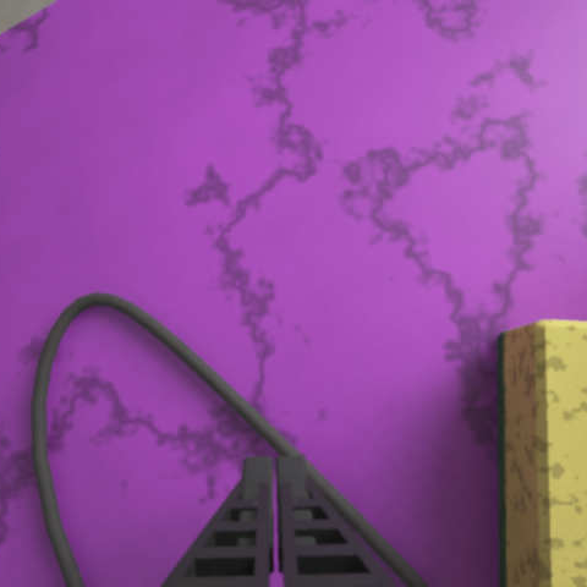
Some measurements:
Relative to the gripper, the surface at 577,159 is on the right.
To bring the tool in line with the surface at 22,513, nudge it left.
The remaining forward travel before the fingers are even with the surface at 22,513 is 1.0 in.
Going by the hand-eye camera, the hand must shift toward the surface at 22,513 down.
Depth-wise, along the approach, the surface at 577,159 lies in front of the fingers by 2.1 in.
